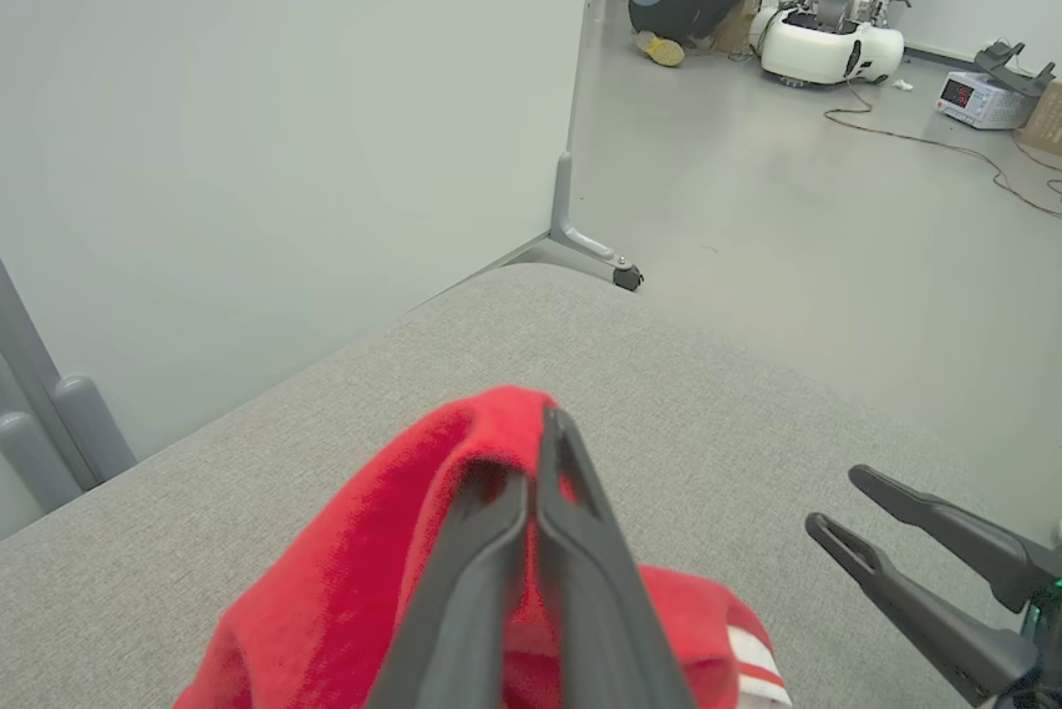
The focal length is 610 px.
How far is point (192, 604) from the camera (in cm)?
30.1
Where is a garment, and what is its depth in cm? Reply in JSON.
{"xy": [686, 14], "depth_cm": 233.1}
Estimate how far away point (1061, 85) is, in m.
1.94
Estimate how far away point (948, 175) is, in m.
1.83
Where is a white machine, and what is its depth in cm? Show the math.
Position in the image: (979, 101)
Edges: (944, 85), (1025, 121)
Apparent size = √((1025 − 944)² + (121 − 85)²) = 89 px
Actual size ≈ 30.5 cm
Depth = focal length × actual size / apparent size = 610 × 30.5 / 89 = 209.0 cm
